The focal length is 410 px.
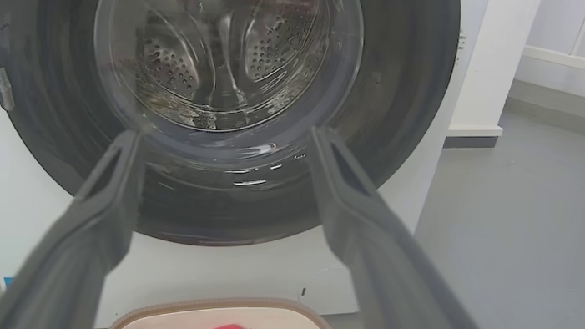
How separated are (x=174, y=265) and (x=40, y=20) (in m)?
0.379

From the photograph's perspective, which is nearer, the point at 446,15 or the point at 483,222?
the point at 446,15

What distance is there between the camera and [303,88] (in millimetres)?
540

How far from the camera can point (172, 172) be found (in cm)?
50.3

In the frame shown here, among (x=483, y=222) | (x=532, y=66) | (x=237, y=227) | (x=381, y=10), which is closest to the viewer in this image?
(x=381, y=10)

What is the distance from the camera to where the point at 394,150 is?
0.521 metres

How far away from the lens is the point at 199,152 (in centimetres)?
53.5

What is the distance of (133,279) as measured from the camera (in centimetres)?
60.0

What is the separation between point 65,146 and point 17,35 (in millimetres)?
132

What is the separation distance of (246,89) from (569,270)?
853mm

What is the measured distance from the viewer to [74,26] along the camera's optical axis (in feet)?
1.298

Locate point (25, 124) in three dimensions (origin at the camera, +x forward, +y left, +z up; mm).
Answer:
(406, 286, 41)

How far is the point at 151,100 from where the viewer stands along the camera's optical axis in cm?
49.7

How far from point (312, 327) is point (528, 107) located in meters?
1.605

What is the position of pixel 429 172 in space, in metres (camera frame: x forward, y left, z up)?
(0.616, -0.193, -0.010)

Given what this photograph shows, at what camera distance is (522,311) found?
859 millimetres

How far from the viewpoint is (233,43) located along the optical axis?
1.591 ft

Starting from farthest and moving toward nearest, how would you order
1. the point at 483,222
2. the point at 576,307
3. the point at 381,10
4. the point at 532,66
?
the point at 532,66
the point at 483,222
the point at 576,307
the point at 381,10

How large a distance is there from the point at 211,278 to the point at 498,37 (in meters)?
1.084

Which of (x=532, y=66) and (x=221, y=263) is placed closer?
(x=221, y=263)

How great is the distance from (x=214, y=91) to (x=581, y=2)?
182.1 cm

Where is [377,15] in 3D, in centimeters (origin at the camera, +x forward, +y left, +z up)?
(44.3, -9.2, 16.2)
